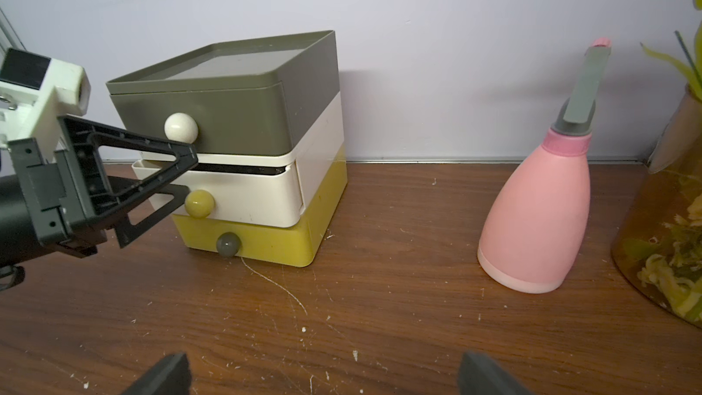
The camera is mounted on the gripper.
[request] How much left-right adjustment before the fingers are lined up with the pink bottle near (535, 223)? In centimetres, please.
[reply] 19.9 centimetres right
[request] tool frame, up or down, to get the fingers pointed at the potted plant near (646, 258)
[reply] down
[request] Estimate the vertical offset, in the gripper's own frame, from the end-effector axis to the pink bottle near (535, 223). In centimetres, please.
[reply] 4.5 centimetres down
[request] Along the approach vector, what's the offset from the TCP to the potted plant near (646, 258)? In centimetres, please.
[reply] ~17.1 centimetres
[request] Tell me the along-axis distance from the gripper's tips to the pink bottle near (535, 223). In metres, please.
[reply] ~0.169 metres
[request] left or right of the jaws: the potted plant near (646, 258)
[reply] right
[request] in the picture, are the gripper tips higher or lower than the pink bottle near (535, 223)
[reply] lower
